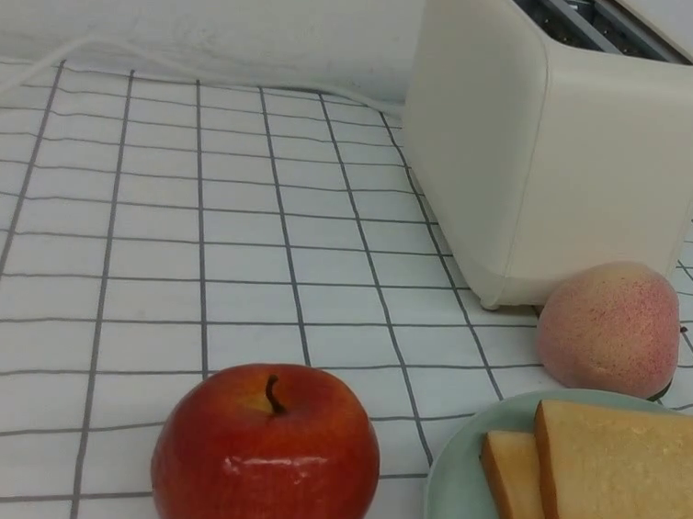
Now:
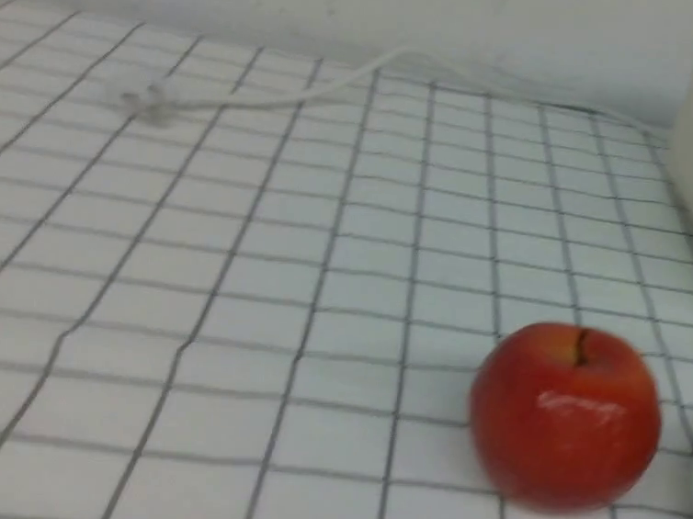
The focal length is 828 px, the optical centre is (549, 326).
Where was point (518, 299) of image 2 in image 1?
[233, 325]
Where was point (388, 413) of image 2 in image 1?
[66, 496]
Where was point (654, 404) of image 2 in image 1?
[369, 440]
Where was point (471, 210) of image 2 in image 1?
[177, 224]
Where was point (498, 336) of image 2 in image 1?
[204, 375]
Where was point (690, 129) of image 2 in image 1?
[417, 111]
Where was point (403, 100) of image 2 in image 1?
[92, 98]
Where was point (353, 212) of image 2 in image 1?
[25, 245]
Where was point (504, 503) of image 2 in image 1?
out of view
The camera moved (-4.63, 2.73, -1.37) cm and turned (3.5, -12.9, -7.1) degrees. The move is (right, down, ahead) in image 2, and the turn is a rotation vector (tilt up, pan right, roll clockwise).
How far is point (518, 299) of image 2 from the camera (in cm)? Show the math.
Match in image 1: (233, 325)
Lens distortion: small
Without the rotation = (233, 325) rotated by (-3.5, 12.9, 7.1) degrees = (432, 349)
Parallax in x = 432 − 518 = -86 px
Pixels from centre = 432 − 549 = -117 px
Depth = (focal length × move right − pixels from centre × move ahead) ÷ parallax = (828 × (-4.63) − (-117) × (-1.37)) ÷ (-86) = (-3833.64 − 160.29) ÷ (-86) = -3993.93 ÷ (-86) = 46.4 cm
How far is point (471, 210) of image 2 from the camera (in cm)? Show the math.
Match in image 1: (177, 224)
Lens distortion: small
Without the rotation = (177, 224) rotated by (-3.5, 12.9, 7.1) degrees = (396, 250)
Parallax in x = 396 − 471 = -75 px
Pixels from centre = 396 − 549 = -153 px
Depth = (focal length × move right − pixels from centre × move ahead) ÷ parallax = (828 × (-4.63) − (-153) × (-1.37)) ÷ (-75) = (-3833.64 − 209.61) ÷ (-75) = -4043.25 ÷ (-75) = 53.9 cm
